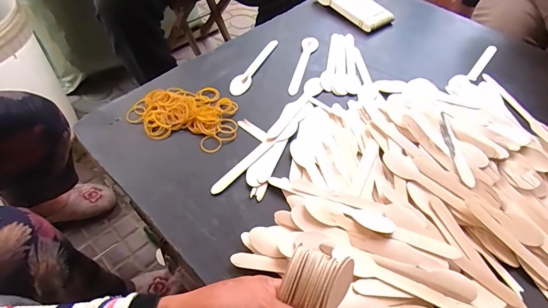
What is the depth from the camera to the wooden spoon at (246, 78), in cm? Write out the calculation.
Edge pixels: (278, 43), (229, 92)
Actual span across the view ~ 11.3 cm
Span in pixels = sqrt((278 - 229)**2 + (92 - 43)**2) = 69 px
Focal length ~ 350 px
Depth = focal length * actual span / span in pixels = 350 * 11.3 / 69 = 57.3 cm
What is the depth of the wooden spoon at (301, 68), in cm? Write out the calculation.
Edge pixels: (314, 37), (288, 93)
Actual span across the view ~ 10.4 cm
Span in pixels = sqrt((314 - 288)**2 + (93 - 37)**2) = 62 px
Depth = focal length * actual span / span in pixels = 350 * 10.4 / 62 = 58.7 cm
